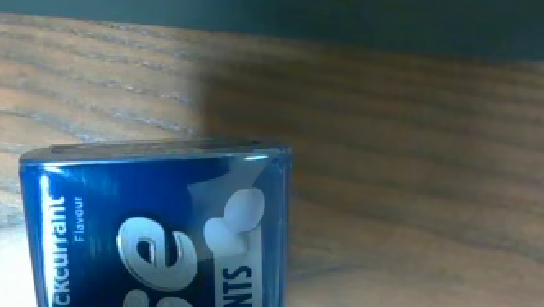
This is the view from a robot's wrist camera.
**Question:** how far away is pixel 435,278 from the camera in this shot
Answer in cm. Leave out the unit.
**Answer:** 15.4

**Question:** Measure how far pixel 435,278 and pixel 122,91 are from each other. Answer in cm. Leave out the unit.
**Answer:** 10.1

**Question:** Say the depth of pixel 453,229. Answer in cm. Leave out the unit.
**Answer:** 15.4

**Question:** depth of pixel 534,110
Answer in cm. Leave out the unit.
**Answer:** 15.7

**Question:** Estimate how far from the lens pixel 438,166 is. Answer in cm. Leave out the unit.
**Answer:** 15.5

